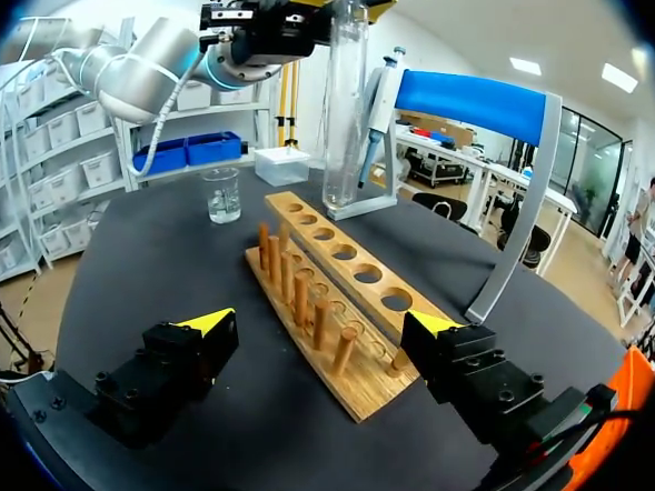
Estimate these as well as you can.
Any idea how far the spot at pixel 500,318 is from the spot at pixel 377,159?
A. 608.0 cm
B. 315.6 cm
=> B
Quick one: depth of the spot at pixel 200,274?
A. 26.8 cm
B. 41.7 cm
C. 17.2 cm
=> A
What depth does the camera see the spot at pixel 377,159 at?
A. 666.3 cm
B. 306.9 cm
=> B
